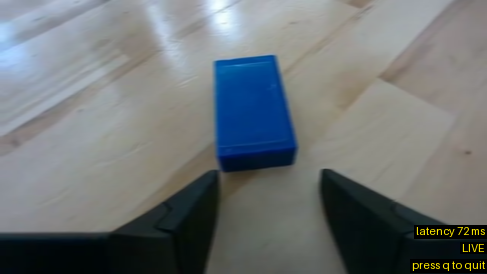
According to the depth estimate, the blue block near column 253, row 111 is 0.11 meters from the camera.
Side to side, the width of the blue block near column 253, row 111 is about 0.03 meters.
